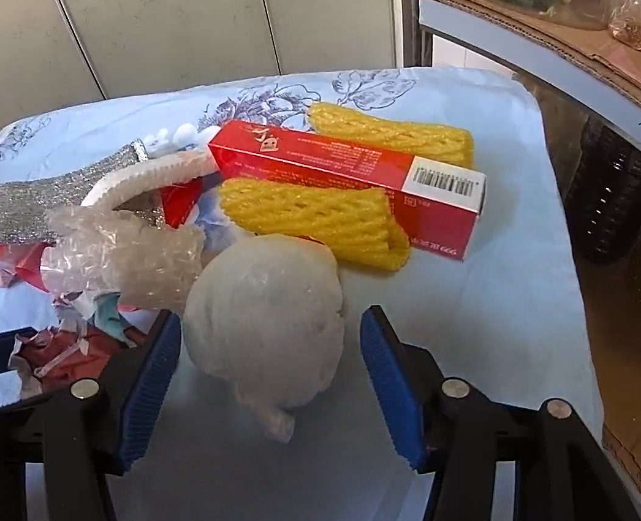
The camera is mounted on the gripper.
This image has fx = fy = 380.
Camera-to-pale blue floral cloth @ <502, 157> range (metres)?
0.196
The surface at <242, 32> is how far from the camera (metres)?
0.690
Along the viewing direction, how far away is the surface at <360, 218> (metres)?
0.138
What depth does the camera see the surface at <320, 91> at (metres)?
0.236
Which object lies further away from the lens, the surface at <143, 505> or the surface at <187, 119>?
surface at <187, 119>
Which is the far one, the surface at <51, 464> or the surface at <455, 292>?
surface at <455, 292>
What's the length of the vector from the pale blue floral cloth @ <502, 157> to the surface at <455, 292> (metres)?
0.091
